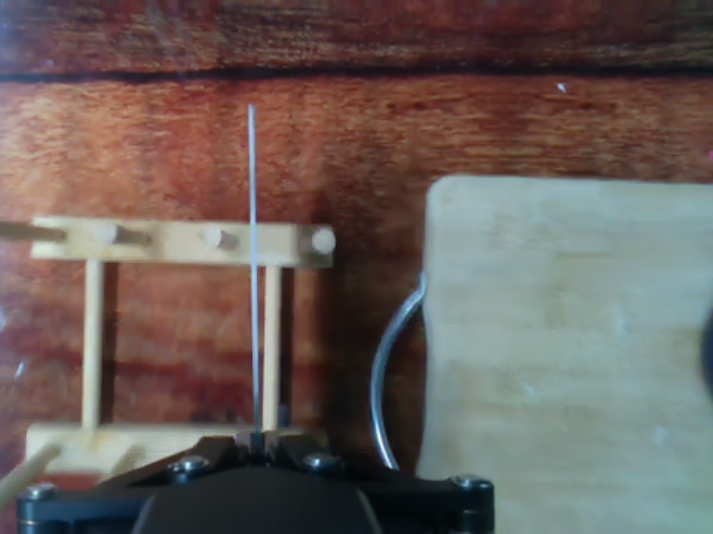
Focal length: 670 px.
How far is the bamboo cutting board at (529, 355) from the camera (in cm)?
34.1
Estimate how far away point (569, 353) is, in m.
0.346
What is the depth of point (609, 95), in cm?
36.5
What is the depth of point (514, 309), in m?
0.346
